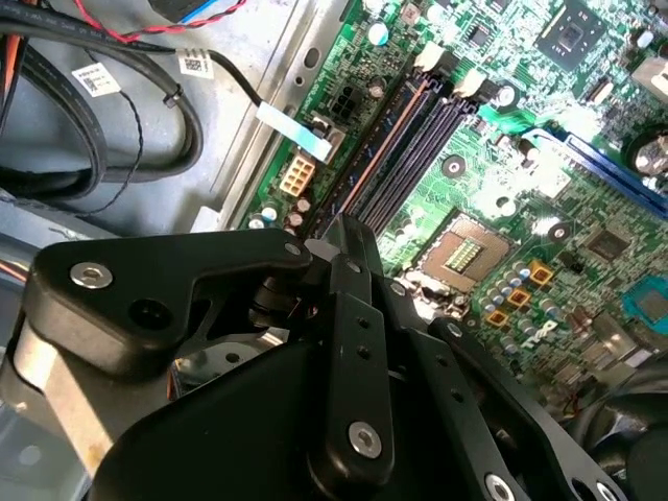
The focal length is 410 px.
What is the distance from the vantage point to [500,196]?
21.6 cm

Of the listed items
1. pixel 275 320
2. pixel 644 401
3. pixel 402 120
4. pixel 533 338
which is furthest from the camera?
pixel 533 338

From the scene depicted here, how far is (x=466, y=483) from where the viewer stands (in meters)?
0.062

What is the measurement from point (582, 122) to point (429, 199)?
80 millimetres

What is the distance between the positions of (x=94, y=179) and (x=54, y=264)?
0.145 m

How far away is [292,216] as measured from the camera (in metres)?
0.206

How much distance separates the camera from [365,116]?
0.194m

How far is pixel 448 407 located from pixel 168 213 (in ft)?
0.665

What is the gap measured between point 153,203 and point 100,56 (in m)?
0.077

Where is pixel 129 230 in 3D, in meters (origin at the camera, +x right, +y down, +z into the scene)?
(-0.118, -0.011, 0.239)

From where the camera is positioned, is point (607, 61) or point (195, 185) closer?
point (607, 61)

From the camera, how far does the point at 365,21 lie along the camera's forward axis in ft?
0.570

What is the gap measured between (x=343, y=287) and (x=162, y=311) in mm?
47

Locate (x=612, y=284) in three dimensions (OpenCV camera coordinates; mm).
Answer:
(168, 21, 246)

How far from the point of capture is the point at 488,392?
3.92 inches

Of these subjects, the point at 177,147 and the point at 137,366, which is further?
the point at 177,147

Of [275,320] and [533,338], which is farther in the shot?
[533,338]

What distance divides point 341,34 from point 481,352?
14.2 centimetres

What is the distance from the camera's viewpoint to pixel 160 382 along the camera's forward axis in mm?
69

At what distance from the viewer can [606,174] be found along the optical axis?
0.655 feet

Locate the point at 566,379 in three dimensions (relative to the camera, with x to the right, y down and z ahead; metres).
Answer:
(0.161, 0.090, 0.283)

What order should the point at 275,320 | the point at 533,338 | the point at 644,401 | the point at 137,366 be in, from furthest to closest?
1. the point at 533,338
2. the point at 644,401
3. the point at 275,320
4. the point at 137,366

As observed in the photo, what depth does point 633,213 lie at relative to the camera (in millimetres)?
222
